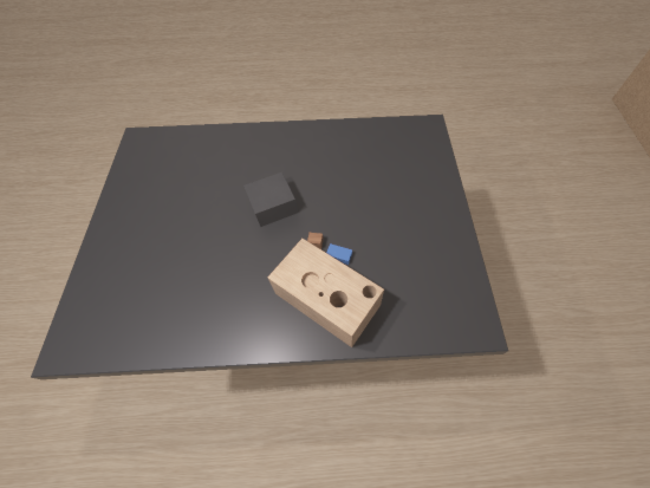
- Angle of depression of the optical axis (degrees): 60
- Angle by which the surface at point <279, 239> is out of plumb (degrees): 90
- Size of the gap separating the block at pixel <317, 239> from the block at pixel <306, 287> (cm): 2.2
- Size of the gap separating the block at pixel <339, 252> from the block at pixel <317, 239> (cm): 1.7
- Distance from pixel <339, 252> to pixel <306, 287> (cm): 12.4
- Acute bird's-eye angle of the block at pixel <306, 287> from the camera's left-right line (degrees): 37
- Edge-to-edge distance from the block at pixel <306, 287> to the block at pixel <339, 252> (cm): 2.1
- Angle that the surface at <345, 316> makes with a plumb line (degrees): 90
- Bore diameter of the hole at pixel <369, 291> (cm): 2.5
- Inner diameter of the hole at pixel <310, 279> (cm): 3.2
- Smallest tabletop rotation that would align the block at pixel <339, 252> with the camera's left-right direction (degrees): 20
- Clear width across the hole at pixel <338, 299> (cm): 3.1
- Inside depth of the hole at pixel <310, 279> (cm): 1.3
